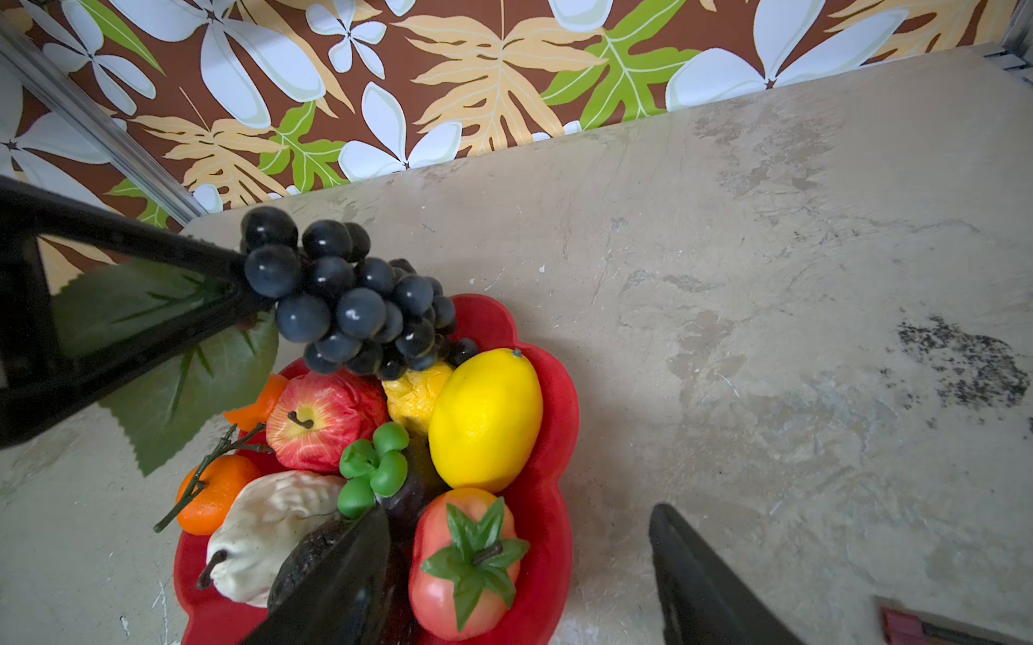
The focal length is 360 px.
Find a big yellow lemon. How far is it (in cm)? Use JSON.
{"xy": [486, 420], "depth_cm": 19.4}
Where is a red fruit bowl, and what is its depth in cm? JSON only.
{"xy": [224, 621], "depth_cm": 19.9}
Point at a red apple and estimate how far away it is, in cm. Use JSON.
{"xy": [331, 410], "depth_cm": 22.6}
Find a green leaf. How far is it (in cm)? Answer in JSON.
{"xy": [116, 30], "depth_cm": 48.8}
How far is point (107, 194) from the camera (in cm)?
61.1
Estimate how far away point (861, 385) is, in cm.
21.3
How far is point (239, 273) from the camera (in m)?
0.132
